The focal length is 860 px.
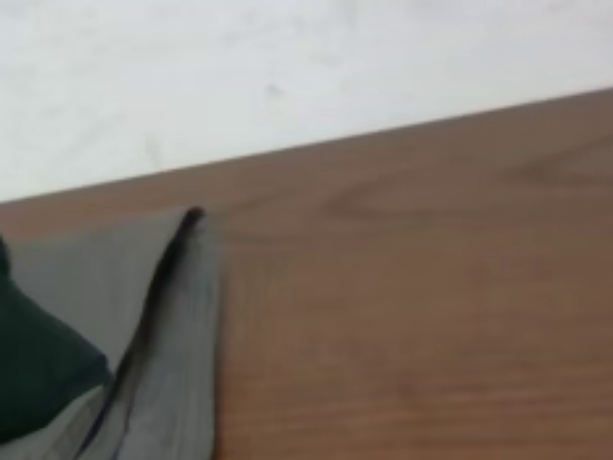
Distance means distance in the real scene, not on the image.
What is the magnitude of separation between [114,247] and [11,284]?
5.2 centimetres

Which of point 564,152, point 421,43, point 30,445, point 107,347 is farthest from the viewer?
point 421,43

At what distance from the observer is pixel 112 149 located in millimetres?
599

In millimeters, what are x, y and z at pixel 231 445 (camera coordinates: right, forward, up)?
(-32, 353, -90)

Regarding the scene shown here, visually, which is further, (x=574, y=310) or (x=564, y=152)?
(x=564, y=152)

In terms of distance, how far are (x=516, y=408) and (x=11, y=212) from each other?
0.379 metres

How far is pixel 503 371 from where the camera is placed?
1.246ft

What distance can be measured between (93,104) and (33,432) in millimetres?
325

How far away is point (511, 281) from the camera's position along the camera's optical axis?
0.438 metres

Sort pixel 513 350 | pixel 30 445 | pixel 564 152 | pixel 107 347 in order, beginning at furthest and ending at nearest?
pixel 564 152 > pixel 513 350 > pixel 107 347 > pixel 30 445

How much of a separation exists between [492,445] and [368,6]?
33.5cm

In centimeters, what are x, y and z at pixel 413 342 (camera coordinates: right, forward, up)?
(4.6, 40.3, -5.1)

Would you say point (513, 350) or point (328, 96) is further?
point (328, 96)

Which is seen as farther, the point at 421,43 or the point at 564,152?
the point at 421,43

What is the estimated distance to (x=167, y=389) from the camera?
0.344 meters

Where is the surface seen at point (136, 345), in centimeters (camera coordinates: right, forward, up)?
(-7.4, 36.2, -4.9)

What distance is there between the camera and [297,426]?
36.0 cm

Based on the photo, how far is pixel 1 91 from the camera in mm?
565

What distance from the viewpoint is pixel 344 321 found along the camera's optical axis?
424 mm

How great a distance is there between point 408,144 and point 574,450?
29.7cm

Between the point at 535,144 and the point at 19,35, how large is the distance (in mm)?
332

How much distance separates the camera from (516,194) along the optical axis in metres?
0.517

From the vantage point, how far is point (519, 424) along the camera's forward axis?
13.74 inches
